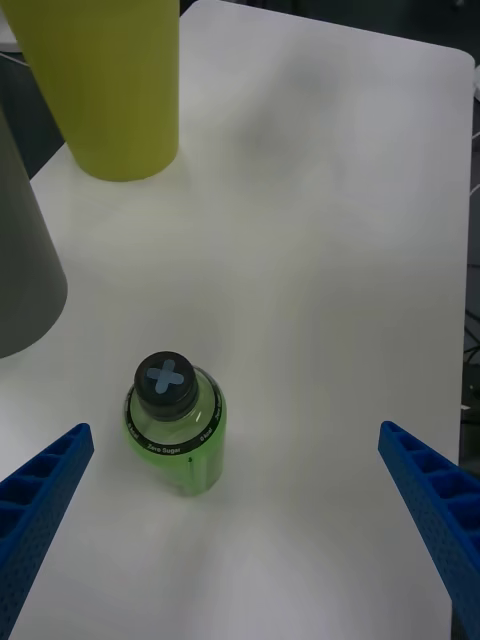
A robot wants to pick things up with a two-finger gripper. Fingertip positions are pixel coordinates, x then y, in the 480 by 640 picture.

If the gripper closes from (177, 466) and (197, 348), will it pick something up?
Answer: Yes

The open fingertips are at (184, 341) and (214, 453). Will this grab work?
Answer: Yes

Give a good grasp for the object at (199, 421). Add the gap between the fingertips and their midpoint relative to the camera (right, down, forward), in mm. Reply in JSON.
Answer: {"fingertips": [[113, 434], [230, 382]], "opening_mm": 68, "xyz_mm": [-35, 46, 213]}

